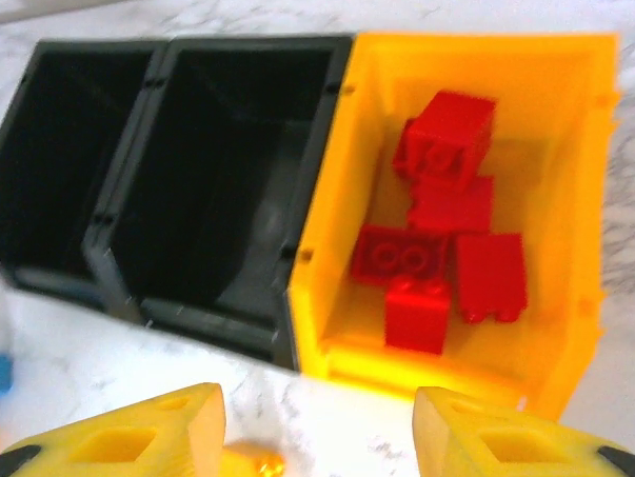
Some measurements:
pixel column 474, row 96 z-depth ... 224mm.
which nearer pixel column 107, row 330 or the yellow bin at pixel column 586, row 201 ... The yellow bin at pixel column 586, row 201.
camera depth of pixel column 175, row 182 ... 271mm.
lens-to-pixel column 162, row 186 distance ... 260mm.
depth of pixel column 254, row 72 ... 261mm.
